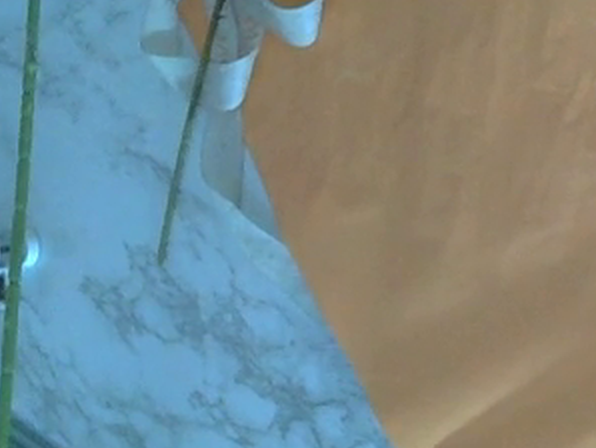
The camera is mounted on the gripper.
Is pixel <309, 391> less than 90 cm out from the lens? Yes.
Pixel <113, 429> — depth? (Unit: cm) 52.1
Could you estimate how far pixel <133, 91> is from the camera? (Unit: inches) 19.2
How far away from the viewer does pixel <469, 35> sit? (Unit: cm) 33.2
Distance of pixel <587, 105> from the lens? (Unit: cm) 29.8
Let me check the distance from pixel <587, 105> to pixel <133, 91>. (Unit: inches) 11.2
